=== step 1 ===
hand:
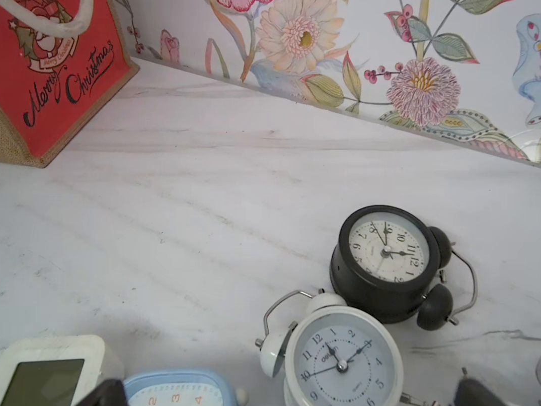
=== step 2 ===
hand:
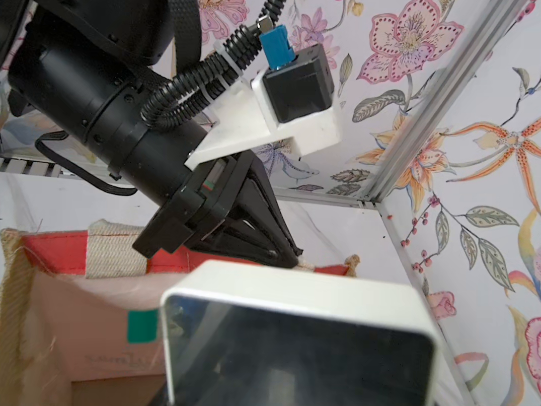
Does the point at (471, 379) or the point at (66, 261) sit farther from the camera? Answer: point at (471, 379)
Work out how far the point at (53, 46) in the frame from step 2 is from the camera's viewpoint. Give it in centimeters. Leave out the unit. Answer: 17.8
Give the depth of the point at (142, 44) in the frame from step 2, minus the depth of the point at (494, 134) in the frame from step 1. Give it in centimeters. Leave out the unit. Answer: -24.4
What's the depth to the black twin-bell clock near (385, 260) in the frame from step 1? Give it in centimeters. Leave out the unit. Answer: 26.9
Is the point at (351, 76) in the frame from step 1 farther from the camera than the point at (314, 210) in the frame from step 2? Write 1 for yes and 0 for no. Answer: 0
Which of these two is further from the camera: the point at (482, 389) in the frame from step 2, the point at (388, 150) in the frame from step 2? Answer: point at (388, 150) in the frame from step 2
